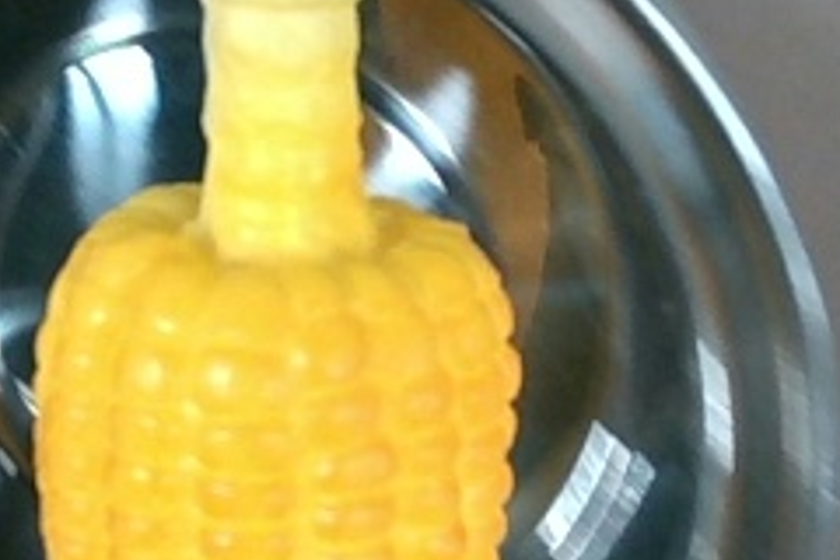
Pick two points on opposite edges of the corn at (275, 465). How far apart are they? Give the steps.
True span ≈ 4.6 cm
Opposite edges: (40, 465), (505, 465)
Span in pixels = 505 - 40 = 465 px
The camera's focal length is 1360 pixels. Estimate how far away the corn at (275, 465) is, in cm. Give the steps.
Depth = focal length · true span / span in pixels = 1360 · 4.6 / 465 = 13.5 cm
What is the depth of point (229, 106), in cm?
13.2
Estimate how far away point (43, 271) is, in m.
0.33
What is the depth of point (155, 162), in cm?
32.4
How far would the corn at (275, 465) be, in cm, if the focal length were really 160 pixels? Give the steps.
Depth = focal length · true span / span in pixels = 160 · 4.6 / 465 = 1.6 cm
